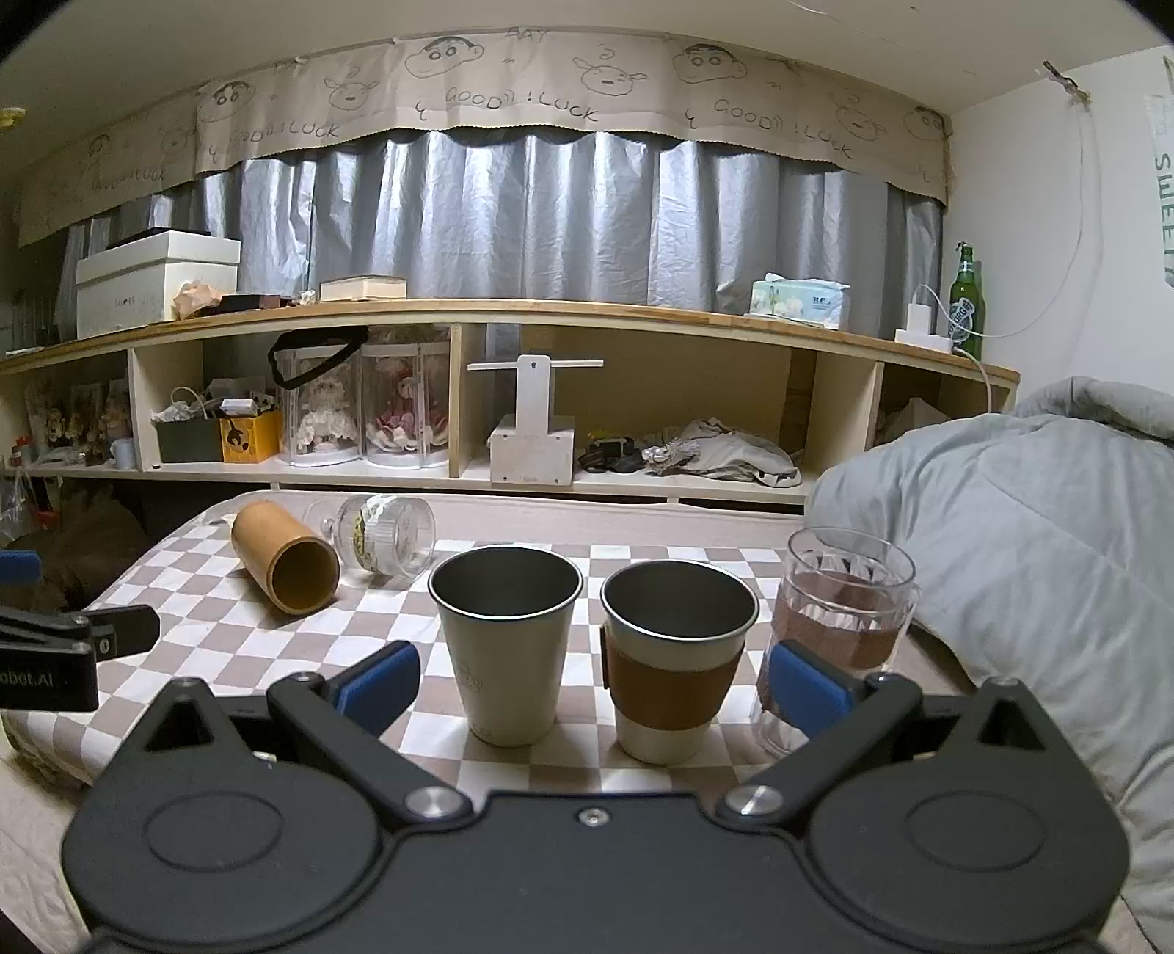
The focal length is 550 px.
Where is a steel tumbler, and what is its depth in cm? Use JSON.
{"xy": [507, 646], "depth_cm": 26.3}
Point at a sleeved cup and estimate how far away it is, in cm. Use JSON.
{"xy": [676, 661], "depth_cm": 25.4}
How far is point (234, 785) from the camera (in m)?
0.05
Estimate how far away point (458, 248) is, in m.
1.01
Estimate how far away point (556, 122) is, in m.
0.90
